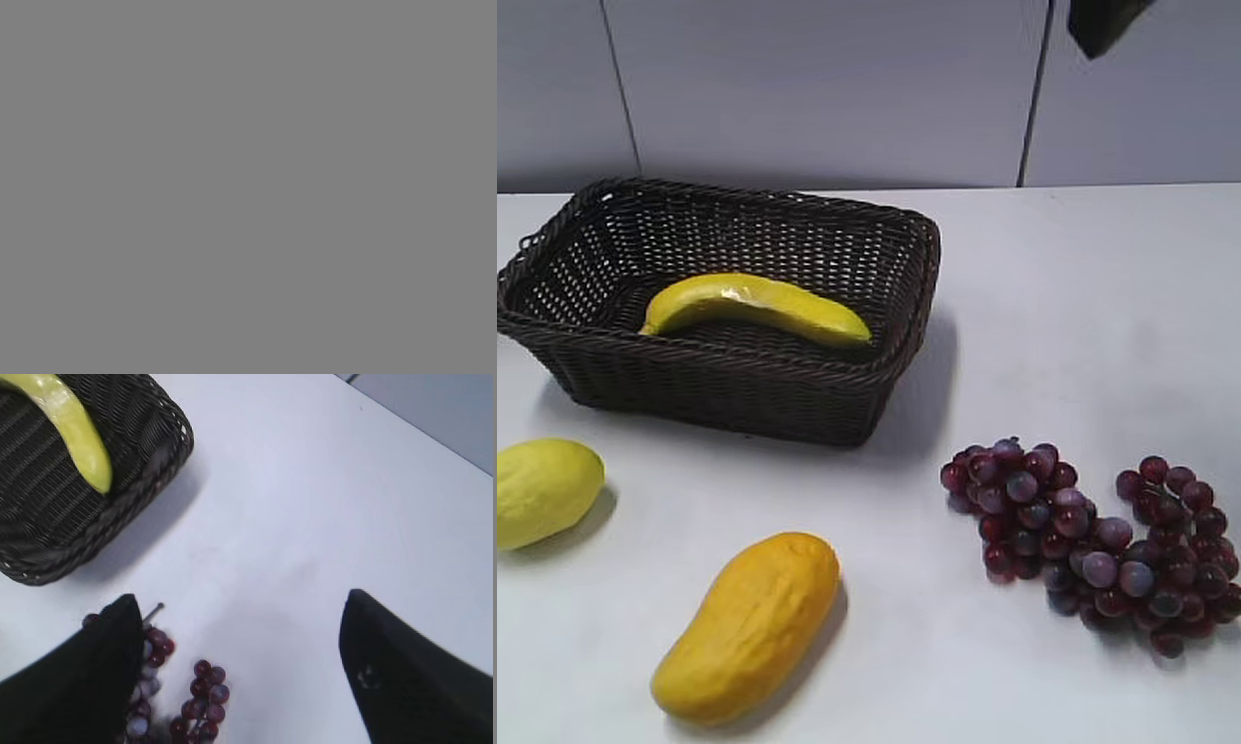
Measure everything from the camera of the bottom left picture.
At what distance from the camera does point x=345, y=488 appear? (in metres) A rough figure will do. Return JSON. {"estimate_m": 0.44}
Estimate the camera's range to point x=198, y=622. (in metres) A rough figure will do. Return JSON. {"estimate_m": 0.39}
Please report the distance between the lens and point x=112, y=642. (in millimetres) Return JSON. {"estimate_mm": 94}
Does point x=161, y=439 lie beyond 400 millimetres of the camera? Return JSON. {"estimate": false}
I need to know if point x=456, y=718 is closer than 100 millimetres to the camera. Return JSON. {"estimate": true}
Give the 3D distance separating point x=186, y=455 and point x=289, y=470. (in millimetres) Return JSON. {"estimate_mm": 146}
